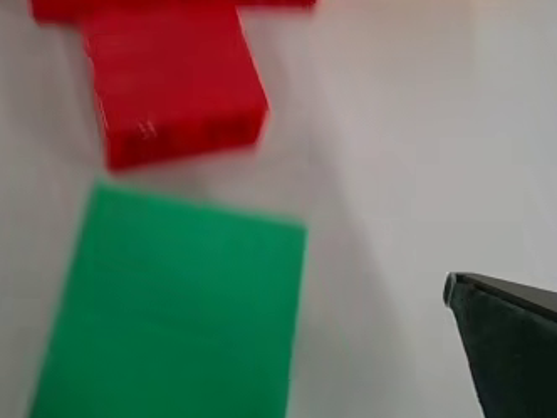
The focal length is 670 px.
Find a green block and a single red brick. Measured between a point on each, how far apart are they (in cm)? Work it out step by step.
Green block: at (166, 348), depth ≈ 10.1 cm
Single red brick: at (173, 84), depth ≈ 13.9 cm
Difference across the image ≈ 4.9 cm
Depth difference = 13.9 - 10.1 = 3.8 cm
Straight-line distance = √(difference across the image² + depth difference²) = √(4.9² + 3.8²) = 6.2 cm
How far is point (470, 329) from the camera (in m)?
0.096
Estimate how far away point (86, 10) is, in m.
0.154
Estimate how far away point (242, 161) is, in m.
0.148
